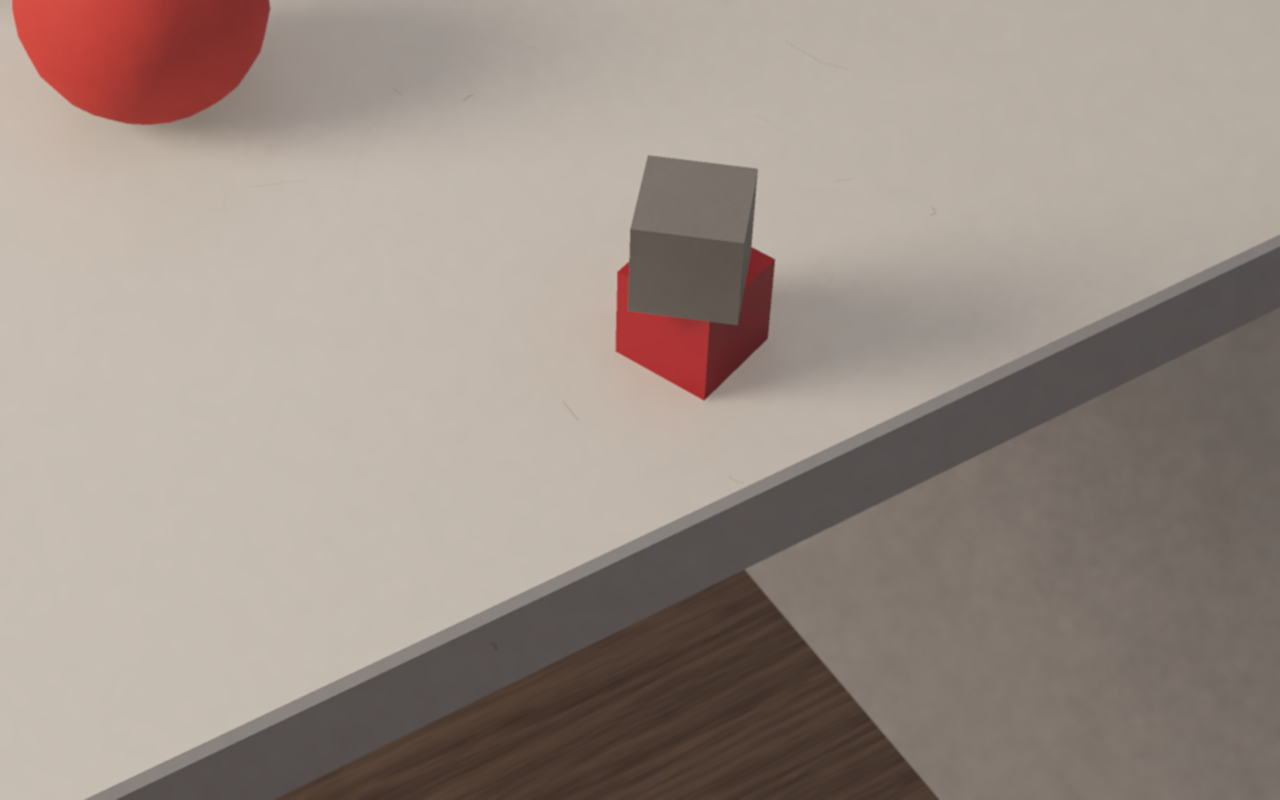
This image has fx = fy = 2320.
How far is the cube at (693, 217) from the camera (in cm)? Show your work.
Actual size: about 3.6 cm
Opposite edges: (681, 317), (700, 161)
Size in the image = sqrt((700 - 681)^2 + (317 - 161)^2) = 157 px
Distance from the camera = focal length * actual size / size in the image = 2320 * 3.6 / 157 = 53.2 cm
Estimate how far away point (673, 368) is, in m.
0.55
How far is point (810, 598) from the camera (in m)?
1.48
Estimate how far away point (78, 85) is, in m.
0.58
